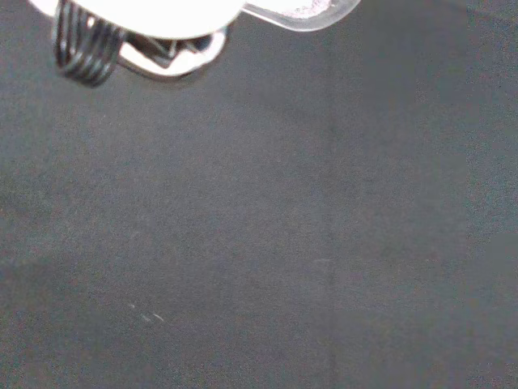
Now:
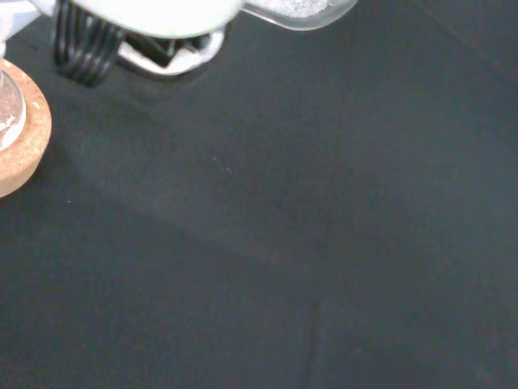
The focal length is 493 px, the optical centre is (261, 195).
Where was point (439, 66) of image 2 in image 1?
[466, 65]
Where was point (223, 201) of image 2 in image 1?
[154, 372]
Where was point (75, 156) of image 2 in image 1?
out of view
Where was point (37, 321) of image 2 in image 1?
out of view
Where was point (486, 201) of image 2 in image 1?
out of view
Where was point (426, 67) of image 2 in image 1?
[447, 72]
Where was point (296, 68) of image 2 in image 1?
[252, 136]
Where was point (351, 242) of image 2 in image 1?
[378, 369]
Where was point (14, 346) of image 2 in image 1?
out of view
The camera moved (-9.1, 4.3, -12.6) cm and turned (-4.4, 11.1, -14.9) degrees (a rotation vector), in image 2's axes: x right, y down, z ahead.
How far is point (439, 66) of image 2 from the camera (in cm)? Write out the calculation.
Same point in image 1: (466, 65)
Lens distortion: small
Without the rotation = (466, 65) rotated by (4.4, -11.1, 14.9) degrees = (394, 77)
Parallax in x = 394 − 439 = -45 px
Pixels from centre = 394 − 261 = 133 px
Depth = (focal length × move right − pixels from centre × move ahead) ÷ parallax = (493 × (-9.1) − 133 × (-12.6)) ÷ (-45) = (-4486.3 − (-1675.8)) ÷ (-45) = -2810.5 ÷ (-45) = 62.5 cm
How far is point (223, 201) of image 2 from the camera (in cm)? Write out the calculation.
Same point in image 1: (154, 372)
Lens distortion: small
Without the rotation = (154, 372) rotated by (4.4, -11.1, 14.9) degrees = (13, 294)
Parallax in x = 13 − 223 = -210 px
Pixels from centre = 13 − 261 = -248 px
Depth = (focal length × move right − pixels from centre × move ahead) ÷ parallax = (493 × (-9.1) − (-248) × (-12.6)) ÷ (-210) = (-4486.3 − 3124.8) ÷ (-210) = -7611.1 ÷ (-210) = 36.2 cm
